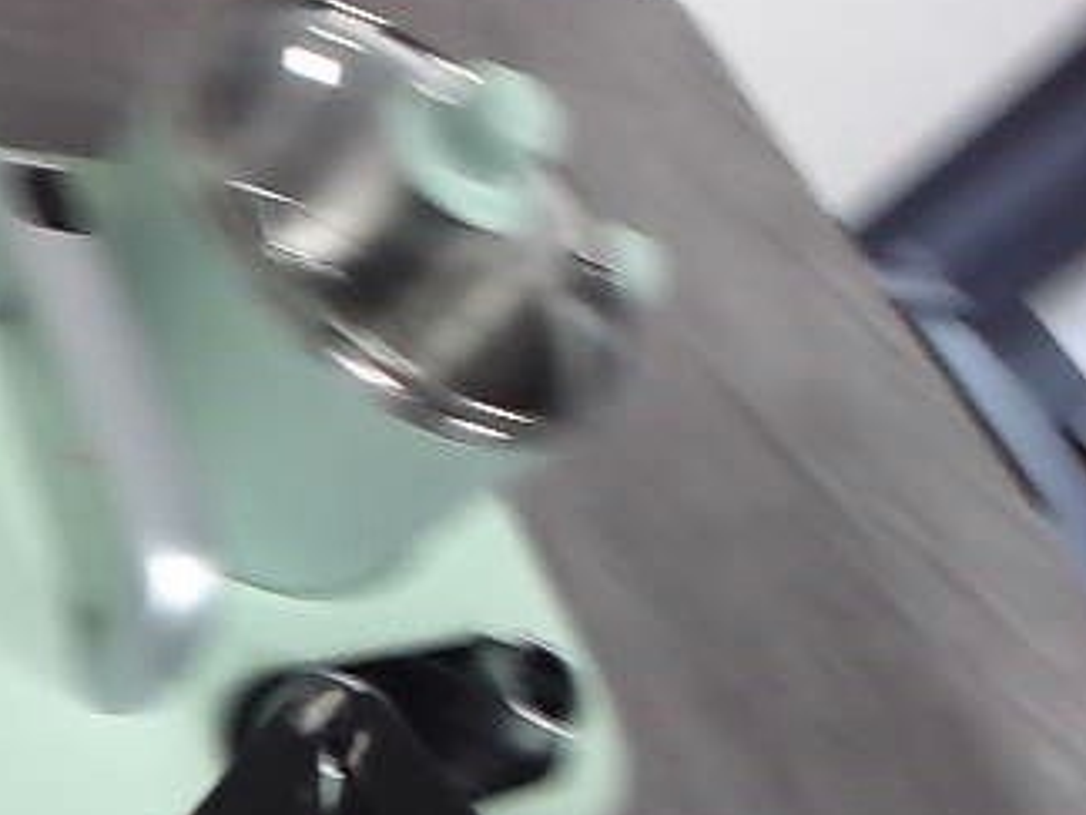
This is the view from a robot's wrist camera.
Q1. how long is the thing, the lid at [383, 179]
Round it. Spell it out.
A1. fifteen centimetres

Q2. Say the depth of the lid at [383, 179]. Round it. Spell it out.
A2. forty-one centimetres

